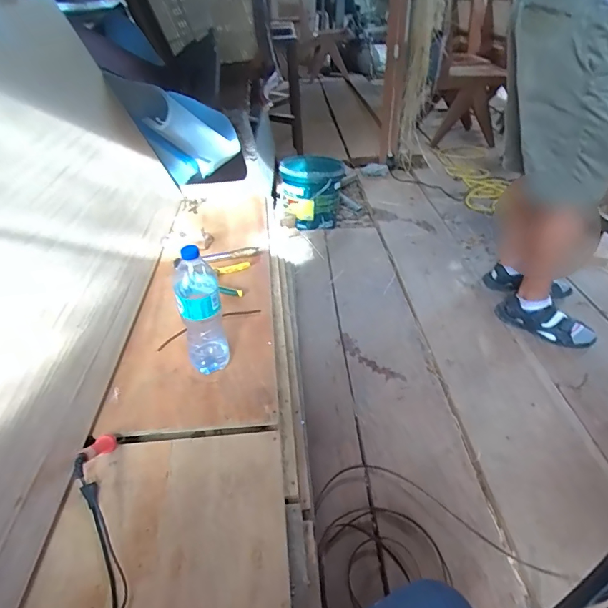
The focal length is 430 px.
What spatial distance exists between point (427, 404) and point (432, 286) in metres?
0.589

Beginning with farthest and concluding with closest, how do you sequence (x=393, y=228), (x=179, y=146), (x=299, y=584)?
(x=393, y=228), (x=179, y=146), (x=299, y=584)

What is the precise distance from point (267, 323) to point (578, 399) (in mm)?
884

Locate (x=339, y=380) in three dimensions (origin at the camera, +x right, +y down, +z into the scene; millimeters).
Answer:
(103, 223, 1262)

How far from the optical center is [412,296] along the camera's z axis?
62.92 inches

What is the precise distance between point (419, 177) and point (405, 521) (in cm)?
197.8

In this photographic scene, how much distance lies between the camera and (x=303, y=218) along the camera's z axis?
202.2cm

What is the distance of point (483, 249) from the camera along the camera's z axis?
6.119ft

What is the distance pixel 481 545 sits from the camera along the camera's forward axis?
2.956 ft

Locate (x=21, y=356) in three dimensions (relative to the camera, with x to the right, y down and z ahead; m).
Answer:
(-0.436, 0.081, 0.669)

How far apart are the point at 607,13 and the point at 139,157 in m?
1.197

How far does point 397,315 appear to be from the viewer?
58.76 inches

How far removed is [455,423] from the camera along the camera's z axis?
1.137 m

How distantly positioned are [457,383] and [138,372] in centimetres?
86.9

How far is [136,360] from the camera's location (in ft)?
2.963

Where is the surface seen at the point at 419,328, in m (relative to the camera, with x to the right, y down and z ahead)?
(0.384, 0.082, 1.443)

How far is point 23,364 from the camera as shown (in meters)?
0.671

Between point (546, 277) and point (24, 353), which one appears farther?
point (546, 277)

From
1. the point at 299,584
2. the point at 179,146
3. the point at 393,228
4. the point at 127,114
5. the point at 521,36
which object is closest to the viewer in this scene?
the point at 299,584

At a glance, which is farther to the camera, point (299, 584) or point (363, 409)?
point (363, 409)

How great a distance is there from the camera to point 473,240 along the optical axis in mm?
1930

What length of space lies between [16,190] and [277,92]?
2168 millimetres

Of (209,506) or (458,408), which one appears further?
(458,408)
